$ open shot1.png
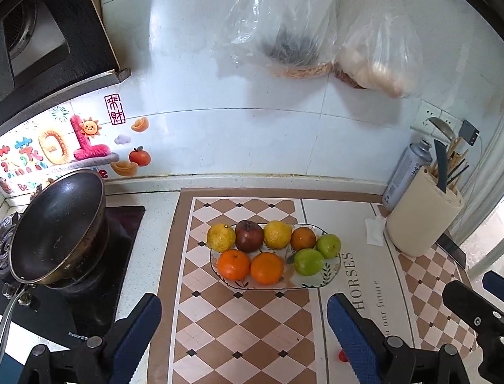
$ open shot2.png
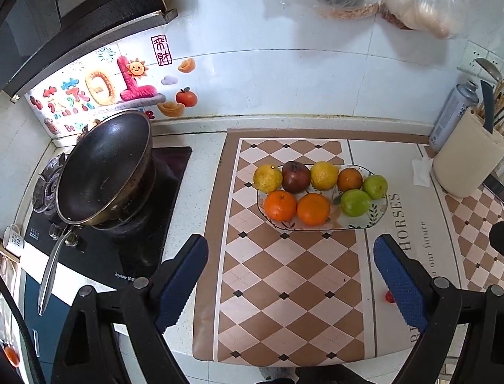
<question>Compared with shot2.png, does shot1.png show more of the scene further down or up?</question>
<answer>up</answer>
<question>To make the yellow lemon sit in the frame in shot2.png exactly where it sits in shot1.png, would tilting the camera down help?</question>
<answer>no</answer>
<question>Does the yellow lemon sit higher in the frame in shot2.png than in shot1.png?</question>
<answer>yes</answer>
